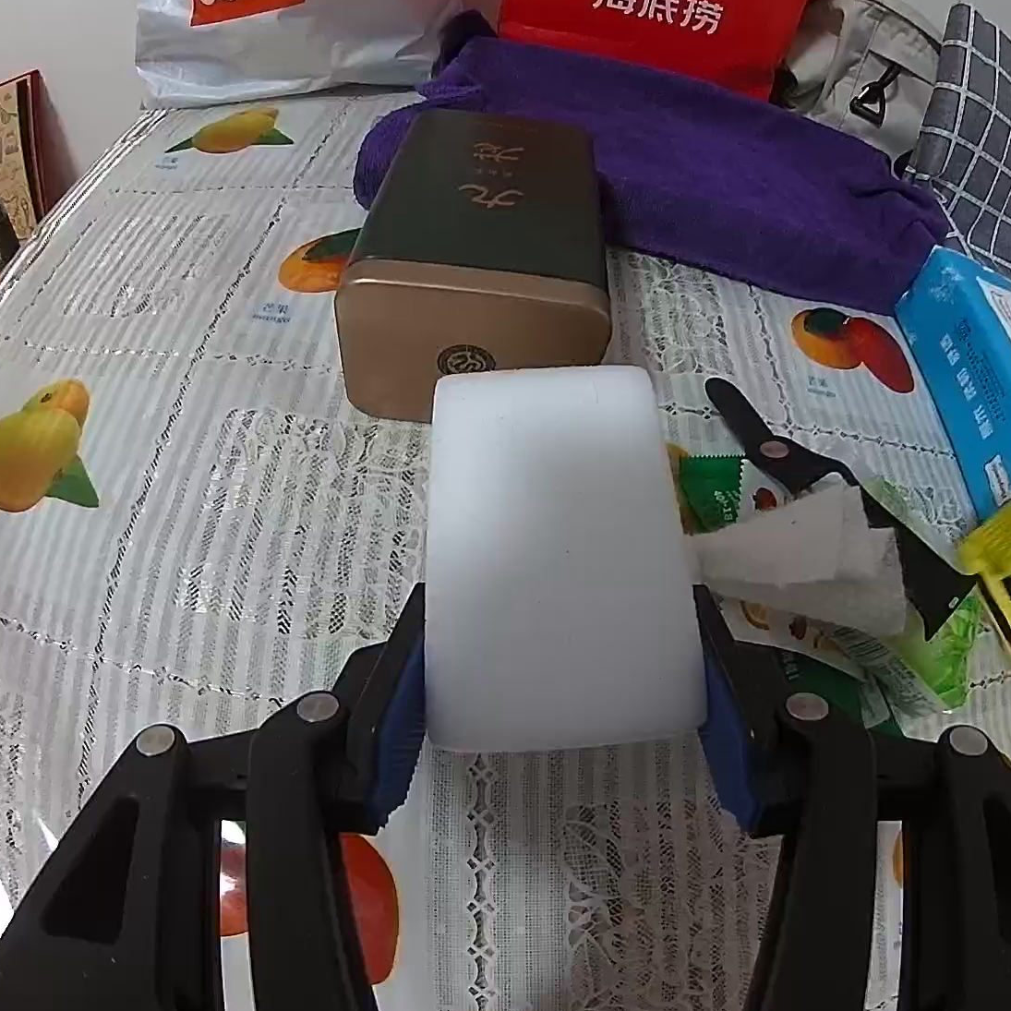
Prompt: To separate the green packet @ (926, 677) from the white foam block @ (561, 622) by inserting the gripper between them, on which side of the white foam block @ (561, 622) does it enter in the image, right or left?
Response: right

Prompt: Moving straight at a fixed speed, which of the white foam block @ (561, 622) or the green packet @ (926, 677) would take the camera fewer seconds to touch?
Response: the white foam block

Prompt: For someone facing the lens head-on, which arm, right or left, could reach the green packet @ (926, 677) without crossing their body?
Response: left

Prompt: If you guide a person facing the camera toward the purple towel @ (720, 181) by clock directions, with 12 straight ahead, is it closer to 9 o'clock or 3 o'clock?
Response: 9 o'clock

